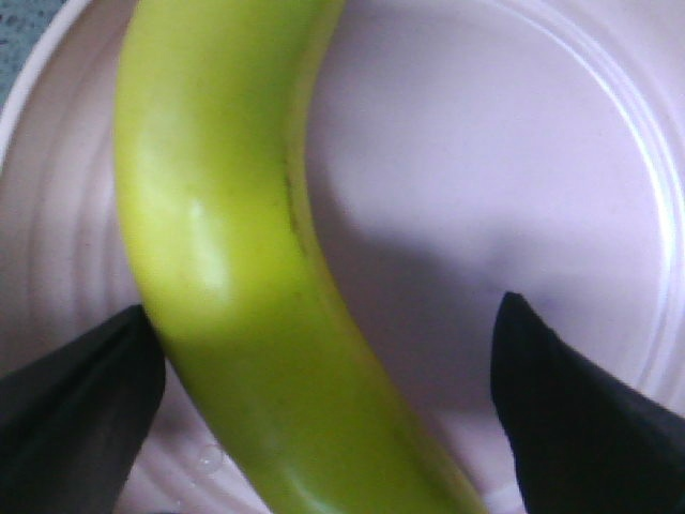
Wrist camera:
Q: Based on this photo, what's the distance between the point at x=76, y=96 and the point at x=298, y=117?
Options: 186mm | 49mm | 76mm | 119mm
A: 49mm
Q: What's the straight distance from the point at x=593, y=254 over to the point at x=439, y=486?
Options: 46mm | 135mm | 26mm | 78mm
A: 78mm
Q: Estimate the true distance between the point at x=473, y=473 and the point at x=351, y=40.
Options: 125mm | 83mm | 55mm
A: 125mm
Q: Determine whether the point at x=298, y=117 is positioned farther from the camera than the point at x=639, y=435.
Options: Yes | No
A: Yes
Q: Of the two, the point at x=351, y=40 and the point at x=76, y=96, which is closest to the camera?
Options: the point at x=76, y=96 | the point at x=351, y=40
A: the point at x=76, y=96
Q: Of the two, the point at x=593, y=254 and the point at x=439, y=486, which one is farther back?
Options: the point at x=593, y=254 | the point at x=439, y=486
A: the point at x=593, y=254
Q: What's the z-distance of the point at x=473, y=473 from the camera?
Options: 151mm | 297mm | 77mm
A: 151mm
